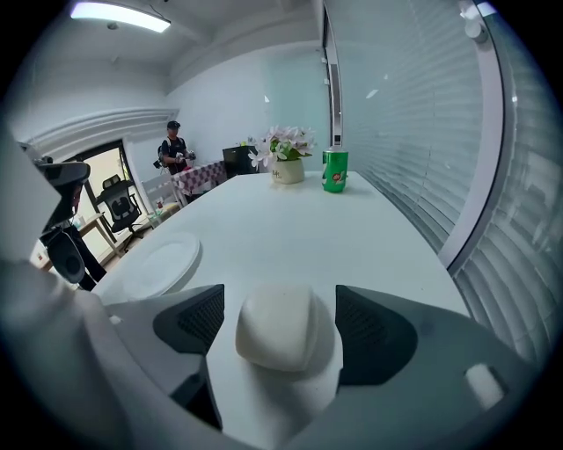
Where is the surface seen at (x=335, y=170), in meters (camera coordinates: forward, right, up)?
(0.302, 0.136, 0.126)

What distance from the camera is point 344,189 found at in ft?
1.187

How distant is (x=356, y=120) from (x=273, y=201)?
2.331 feet

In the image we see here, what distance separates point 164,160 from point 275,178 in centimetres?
224.3

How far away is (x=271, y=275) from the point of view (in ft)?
0.504

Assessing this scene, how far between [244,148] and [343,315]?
212.5 centimetres

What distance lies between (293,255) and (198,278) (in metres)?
0.135

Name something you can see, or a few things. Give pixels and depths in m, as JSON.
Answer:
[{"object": "matt white table", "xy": [290, 233], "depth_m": 0.220}, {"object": "smooth plate", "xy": [163, 268], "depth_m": 0.160}]

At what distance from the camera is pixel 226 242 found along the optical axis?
216 millimetres

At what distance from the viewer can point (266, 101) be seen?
1613mm

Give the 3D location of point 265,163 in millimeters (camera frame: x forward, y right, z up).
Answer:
(375, -47, 174)

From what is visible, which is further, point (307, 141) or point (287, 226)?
point (307, 141)

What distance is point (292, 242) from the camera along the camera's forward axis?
201 millimetres

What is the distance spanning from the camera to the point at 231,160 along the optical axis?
188.5 centimetres

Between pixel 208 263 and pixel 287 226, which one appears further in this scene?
pixel 287 226

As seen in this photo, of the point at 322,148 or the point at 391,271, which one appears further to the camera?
the point at 322,148

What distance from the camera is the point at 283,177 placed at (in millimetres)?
435

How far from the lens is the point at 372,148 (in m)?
0.443
